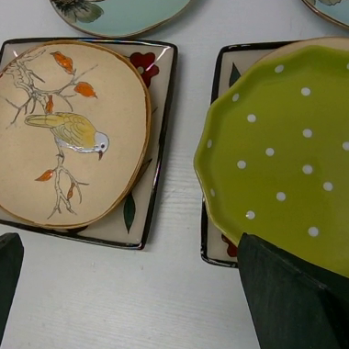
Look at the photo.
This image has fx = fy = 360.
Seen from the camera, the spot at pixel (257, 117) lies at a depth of 32.4 cm.
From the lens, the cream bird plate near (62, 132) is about 37.1 cm away.
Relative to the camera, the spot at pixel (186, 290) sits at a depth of 34.9 cm.
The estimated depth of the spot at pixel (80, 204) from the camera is 35.3 cm.
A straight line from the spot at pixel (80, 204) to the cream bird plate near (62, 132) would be 8.0 cm long.
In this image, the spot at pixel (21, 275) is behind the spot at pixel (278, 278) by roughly 26.8 cm.
